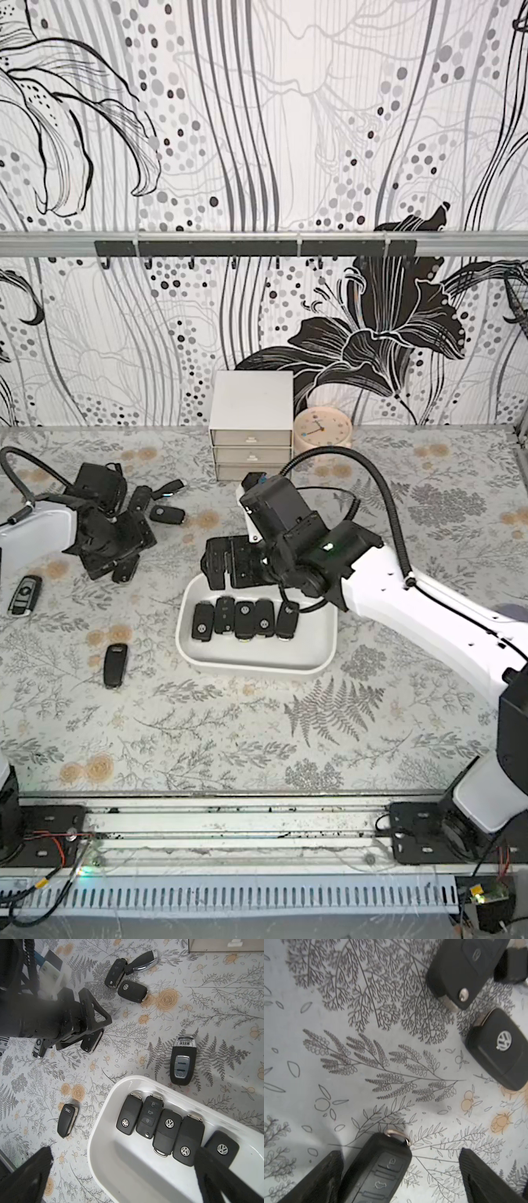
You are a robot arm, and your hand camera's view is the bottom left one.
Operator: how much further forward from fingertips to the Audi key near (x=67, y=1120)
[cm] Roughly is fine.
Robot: Approx. 18 cm
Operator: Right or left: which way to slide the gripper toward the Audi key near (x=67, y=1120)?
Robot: Left
